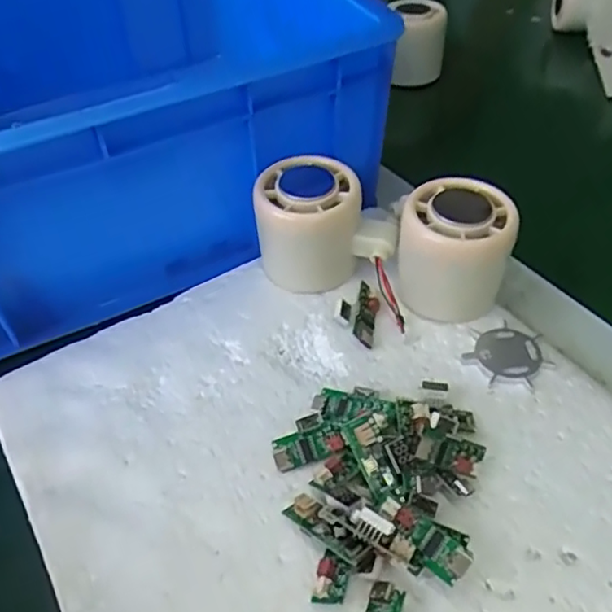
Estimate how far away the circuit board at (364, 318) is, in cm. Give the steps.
Endpoints: (362, 280), (370, 348)
Actual span ≈ 3.6 cm
Apparent span = √((370 - 362)² + (348 - 280)²) = 68 px
Focal length ≈ 620 px
Distance = focal length × actual span / apparent span = 620 × 3.6 / 68 = 32.8 cm
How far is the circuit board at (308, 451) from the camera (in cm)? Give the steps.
Endpoints: (273, 457), (341, 435)
Actual span ≈ 3.1 cm
Apparent span = √((341 - 273)² + (457 - 435)²) = 71 px
Distance = focal length × actual span / apparent span = 620 × 3.1 / 71 = 27.1 cm
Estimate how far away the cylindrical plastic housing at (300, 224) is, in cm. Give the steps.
Endpoints: (309, 155), (309, 293)
Actual span ≈ 7.5 cm
Apparent span = 293 - 155 = 138 px
Distance = focal length × actual span / apparent span = 620 × 7.5 / 138 = 33.7 cm
